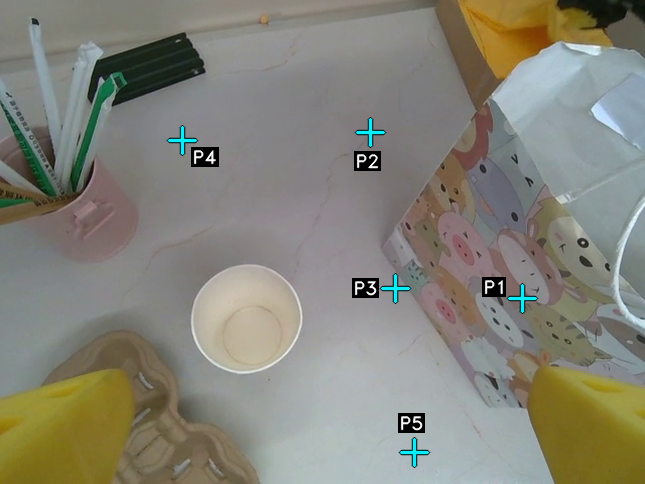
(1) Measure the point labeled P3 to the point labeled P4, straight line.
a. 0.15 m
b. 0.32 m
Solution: b.
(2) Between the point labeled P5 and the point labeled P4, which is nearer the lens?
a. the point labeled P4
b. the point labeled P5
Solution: b.
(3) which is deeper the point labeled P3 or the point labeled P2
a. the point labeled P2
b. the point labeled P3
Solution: a.
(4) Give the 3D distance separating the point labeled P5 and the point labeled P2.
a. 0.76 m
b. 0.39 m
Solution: b.
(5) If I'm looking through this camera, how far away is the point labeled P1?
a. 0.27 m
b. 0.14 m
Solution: a.
